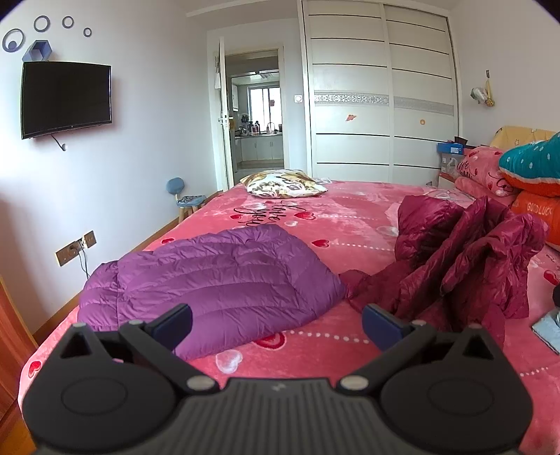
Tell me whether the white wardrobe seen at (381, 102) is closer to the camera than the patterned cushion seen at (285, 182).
No.
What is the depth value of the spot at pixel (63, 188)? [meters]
Around 1.033 meters.
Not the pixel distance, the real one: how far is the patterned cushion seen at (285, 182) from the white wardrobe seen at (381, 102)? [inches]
Around 61.6 inches.
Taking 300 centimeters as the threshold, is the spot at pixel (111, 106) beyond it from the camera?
No.
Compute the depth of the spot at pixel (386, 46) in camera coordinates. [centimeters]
Around 171.1 centimeters.
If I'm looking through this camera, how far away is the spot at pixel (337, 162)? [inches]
Around 88.9 inches.
